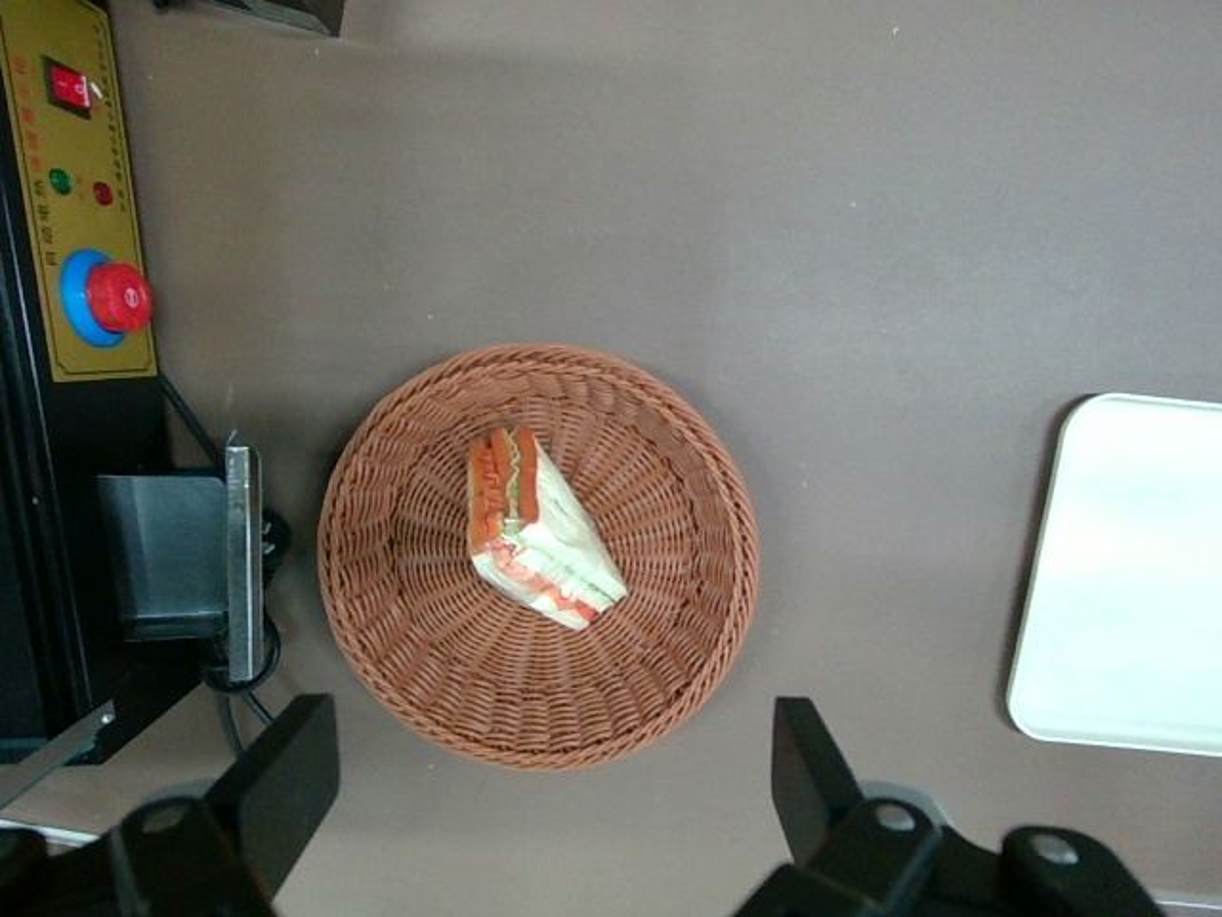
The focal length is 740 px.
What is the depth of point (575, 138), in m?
0.499
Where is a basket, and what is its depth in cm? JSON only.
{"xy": [516, 688], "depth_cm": 54.7}
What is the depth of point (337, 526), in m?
0.485
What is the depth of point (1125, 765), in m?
0.573
